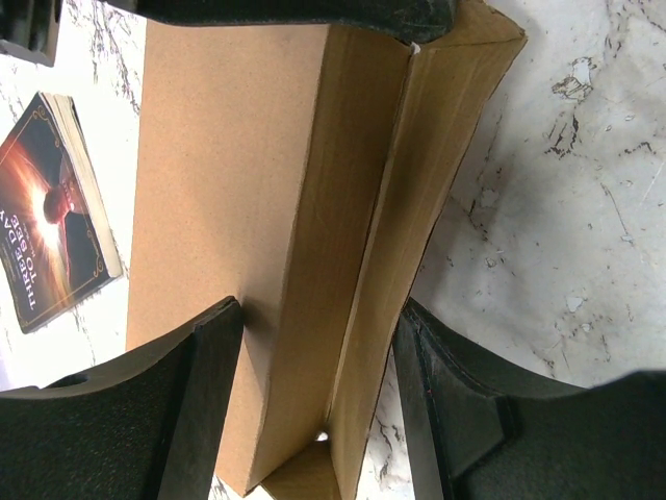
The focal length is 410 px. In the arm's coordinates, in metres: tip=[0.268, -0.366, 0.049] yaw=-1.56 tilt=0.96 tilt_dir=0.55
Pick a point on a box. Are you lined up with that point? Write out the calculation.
Box: pixel (239, 156)
Spot straight below the gripper: (317, 306)
Error right in the picture: about -0.012 m
Error up in the picture: about 0.051 m
Picture right, in the arm's axes = (cos(yaw), sin(yaw)) = (cos(-1.56), sin(-1.56)) = (0.011, -1.000)
Picture up, in the arm's axes = (-sin(yaw), cos(yaw)) = (1.000, 0.011)
Move = error right * picture right + error up * picture up = -0.012 * (0.011, -1.000) + 0.051 * (1.000, 0.011) = (0.051, 0.013) m
Target = tip + move = (0.268, -0.366) + (0.051, 0.013) = (0.319, -0.353) m
Distance to move = sqrt(0.051^2 + 0.013^2) = 0.053 m
Lined up (within 0.02 m)? 0.053 >= 0.02, so no
